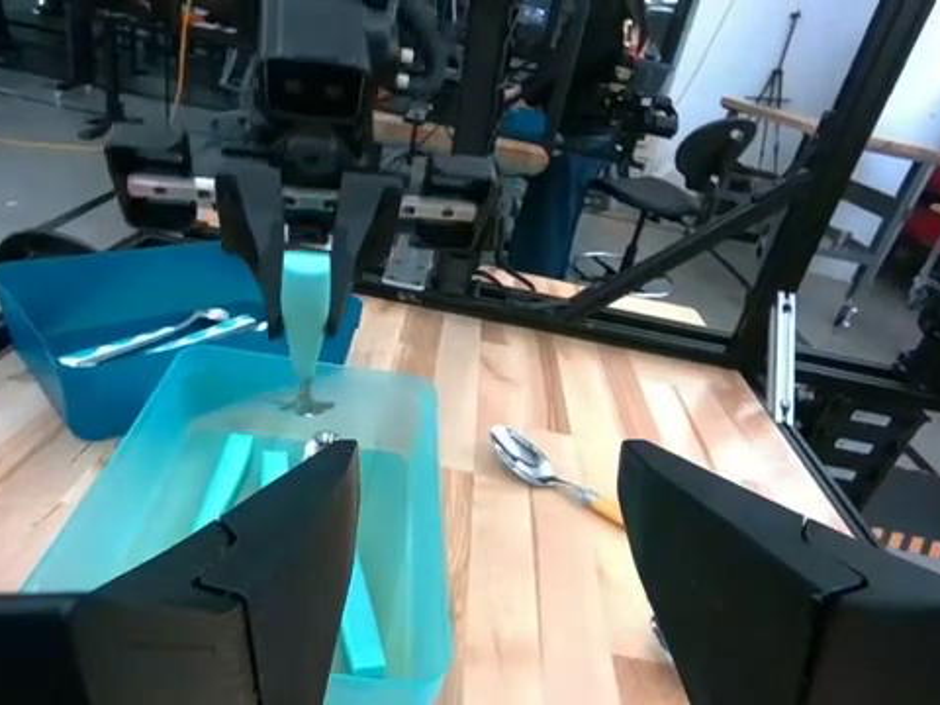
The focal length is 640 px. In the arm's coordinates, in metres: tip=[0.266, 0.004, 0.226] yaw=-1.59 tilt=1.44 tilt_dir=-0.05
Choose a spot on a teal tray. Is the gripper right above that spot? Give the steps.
Teal tray: at (226, 384)
Where the gripper would land: below the picture
Gap right in the picture ≈ -0.126 m
Gap up in the picture ≈ 0.314 m
Picture right, in the arm's axes = (cos(yaw), sin(yaw)) = (cos(-1.59), sin(-1.59)) = (-0.019, -1.000)
Picture up, in the arm's axes = (-sin(yaw), cos(yaw)) = (1.000, -0.019)
Move = gap right · picture right + gap up · picture up = -0.126 · (-0.019, -1.000) + 0.314 · (1.000, -0.019) = (0.316, 0.120) m
New position = tip + move = (0.266, 0.004) + (0.316, 0.120) = (0.582, 0.124) m
Length of the move = √(0.316² + 0.120²) = 0.338 m
Lined up (within 0.02 m)? 0.338 ≥ 0.02, so no
